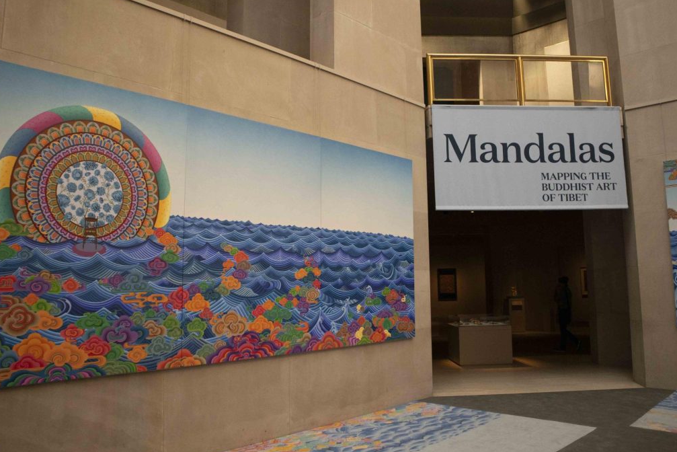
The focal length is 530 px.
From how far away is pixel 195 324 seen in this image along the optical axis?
17.6 ft

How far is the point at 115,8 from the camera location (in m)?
5.03

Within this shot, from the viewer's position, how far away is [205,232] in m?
5.52

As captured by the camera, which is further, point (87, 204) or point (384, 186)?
point (384, 186)

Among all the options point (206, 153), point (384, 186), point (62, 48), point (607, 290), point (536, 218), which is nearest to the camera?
point (62, 48)

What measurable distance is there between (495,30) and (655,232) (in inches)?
394

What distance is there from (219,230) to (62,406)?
83.8 inches

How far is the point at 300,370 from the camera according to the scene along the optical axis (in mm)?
6316

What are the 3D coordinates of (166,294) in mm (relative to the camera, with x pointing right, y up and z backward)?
(-1666, -665, -5172)

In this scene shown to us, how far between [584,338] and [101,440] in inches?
544

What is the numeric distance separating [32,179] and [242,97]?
7.86 feet

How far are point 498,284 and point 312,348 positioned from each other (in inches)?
500

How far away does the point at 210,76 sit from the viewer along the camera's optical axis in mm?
5702

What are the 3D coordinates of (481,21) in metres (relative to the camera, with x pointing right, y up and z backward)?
(4.37, 6.25, -16.03)

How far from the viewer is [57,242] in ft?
14.8

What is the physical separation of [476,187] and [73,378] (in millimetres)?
6413

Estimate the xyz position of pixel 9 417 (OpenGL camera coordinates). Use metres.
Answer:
(-2.58, -1.50, -4.22)

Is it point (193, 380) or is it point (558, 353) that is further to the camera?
point (558, 353)

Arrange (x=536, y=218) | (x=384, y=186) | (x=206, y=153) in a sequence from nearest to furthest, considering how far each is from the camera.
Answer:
1. (x=206, y=153)
2. (x=384, y=186)
3. (x=536, y=218)

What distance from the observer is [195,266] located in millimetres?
5406

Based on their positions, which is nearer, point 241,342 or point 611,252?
point 241,342

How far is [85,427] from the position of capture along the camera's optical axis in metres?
4.60

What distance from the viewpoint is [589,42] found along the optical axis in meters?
11.2
